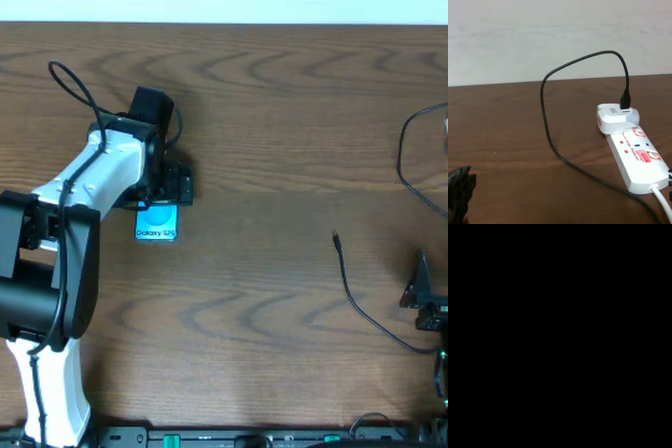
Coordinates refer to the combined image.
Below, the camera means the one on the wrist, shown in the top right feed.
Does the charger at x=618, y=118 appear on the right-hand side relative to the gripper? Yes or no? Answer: yes
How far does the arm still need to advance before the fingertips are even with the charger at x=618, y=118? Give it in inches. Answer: 9.1 inches
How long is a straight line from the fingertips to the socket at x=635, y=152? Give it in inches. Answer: 9.1 inches
